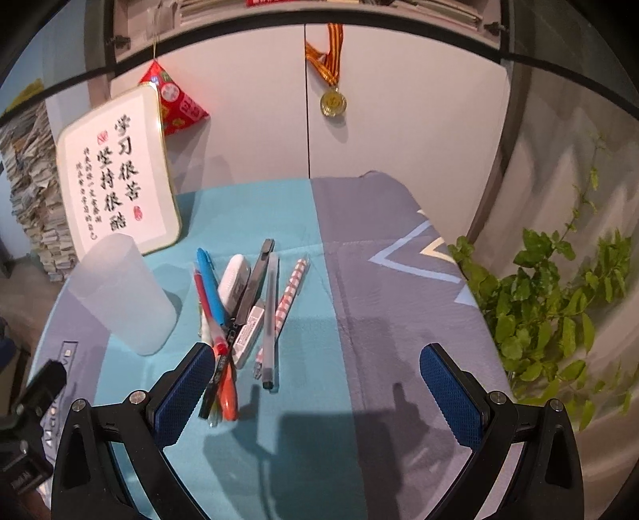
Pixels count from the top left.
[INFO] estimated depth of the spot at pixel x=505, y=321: 30.4 centimeters
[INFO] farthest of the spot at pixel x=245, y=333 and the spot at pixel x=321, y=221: the spot at pixel x=321, y=221
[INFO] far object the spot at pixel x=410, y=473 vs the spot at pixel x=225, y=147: the spot at pixel x=225, y=147
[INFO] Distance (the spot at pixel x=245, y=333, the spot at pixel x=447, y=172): 66.0 centimeters
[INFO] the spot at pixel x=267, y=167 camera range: 57.4 centimeters
